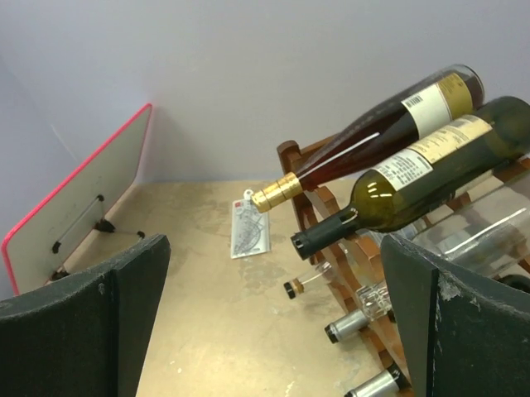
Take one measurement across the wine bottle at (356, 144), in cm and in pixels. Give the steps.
Actual size ≈ 31.8 cm
Endpoints: (253, 202), (478, 77)
Size in the image = √((478 - 253)² + (202 - 77)²) = 257 px
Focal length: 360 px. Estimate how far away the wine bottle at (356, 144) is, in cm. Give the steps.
Distance from the camera = focal length × actual size / size in the image = 360 × 31.8 / 257 = 44.5 cm
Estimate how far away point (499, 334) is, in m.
0.07
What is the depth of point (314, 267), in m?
0.67
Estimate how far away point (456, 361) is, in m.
0.09
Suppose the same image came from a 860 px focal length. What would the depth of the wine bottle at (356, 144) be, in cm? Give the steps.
Distance from the camera = focal length × actual size / size in the image = 860 × 31.8 / 257 = 106.4 cm
